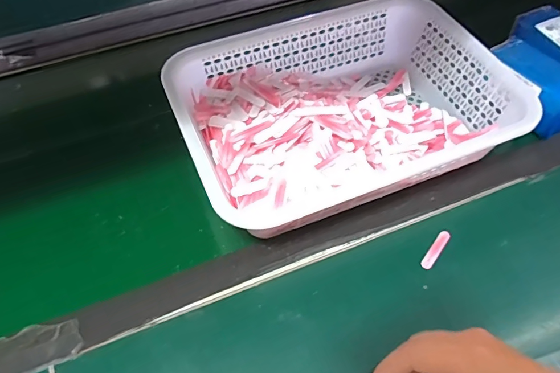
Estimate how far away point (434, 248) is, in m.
0.42
